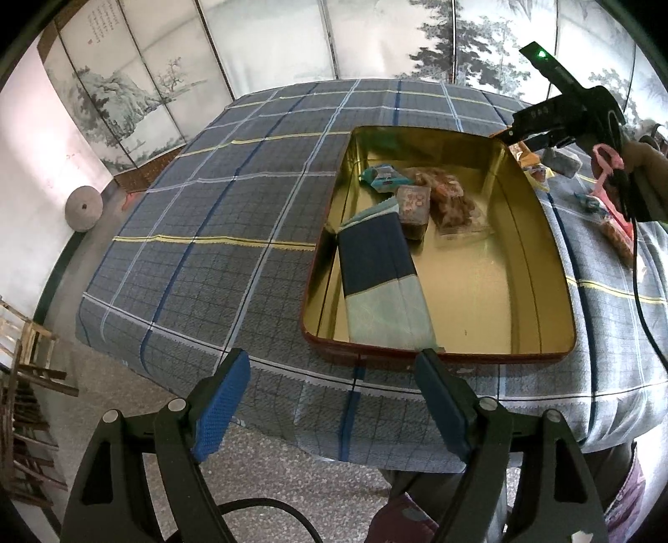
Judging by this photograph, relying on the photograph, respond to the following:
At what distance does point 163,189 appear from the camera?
34.9cm

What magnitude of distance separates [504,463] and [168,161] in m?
1.899

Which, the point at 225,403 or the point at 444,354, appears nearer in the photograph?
the point at 225,403

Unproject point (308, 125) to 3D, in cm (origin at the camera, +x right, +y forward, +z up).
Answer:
(-3.9, 35.9, 25.5)

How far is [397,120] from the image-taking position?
13.18 inches

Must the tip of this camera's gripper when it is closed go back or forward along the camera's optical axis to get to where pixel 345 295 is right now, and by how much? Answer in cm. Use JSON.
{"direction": "forward", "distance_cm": 4.7}

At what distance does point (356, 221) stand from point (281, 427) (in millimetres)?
166

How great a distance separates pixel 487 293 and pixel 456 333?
0.045 metres

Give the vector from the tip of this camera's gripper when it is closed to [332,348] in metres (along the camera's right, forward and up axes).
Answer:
(0.000, 0.006, 0.000)

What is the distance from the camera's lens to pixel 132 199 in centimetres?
158.7

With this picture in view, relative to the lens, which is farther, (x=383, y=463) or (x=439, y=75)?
(x=439, y=75)

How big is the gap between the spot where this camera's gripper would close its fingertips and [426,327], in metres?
0.057

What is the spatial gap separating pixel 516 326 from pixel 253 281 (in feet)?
0.721

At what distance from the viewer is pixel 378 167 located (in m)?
0.231

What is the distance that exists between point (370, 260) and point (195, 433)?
0.150 m

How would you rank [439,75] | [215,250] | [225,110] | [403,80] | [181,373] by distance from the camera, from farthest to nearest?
[439,75]
[225,110]
[403,80]
[215,250]
[181,373]

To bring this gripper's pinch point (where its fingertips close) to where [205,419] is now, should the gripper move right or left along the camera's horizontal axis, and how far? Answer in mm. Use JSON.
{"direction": "left", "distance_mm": 40}

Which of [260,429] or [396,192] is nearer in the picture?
[260,429]

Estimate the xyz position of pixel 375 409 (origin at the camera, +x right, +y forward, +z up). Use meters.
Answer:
(0.027, 0.150, -0.081)

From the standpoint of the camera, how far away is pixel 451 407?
7.0 centimetres

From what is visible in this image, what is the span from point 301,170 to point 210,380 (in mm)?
271

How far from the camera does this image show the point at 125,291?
0.242 m

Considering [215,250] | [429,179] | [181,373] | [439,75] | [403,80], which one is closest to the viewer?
[181,373]

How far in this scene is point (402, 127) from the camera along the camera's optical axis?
0.753ft

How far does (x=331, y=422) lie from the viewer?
15.1cm

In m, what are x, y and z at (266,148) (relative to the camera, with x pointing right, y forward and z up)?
(-0.099, 0.338, 0.201)

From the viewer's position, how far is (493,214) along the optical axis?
0.214 meters
